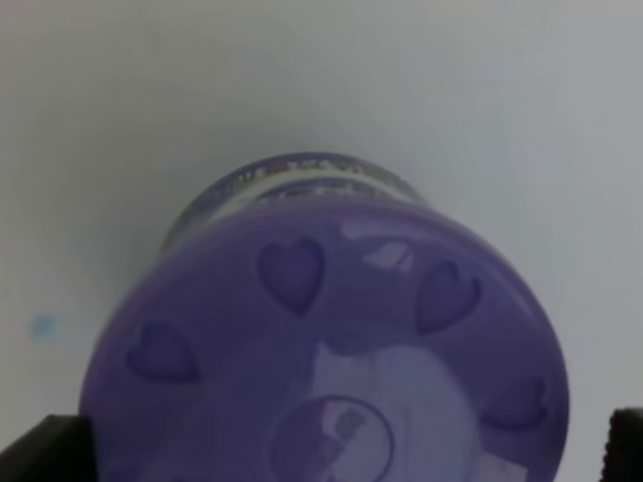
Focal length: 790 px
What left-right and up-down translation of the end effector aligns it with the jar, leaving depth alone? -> Move 2 mm to the left and 16 mm up to align with the jar.
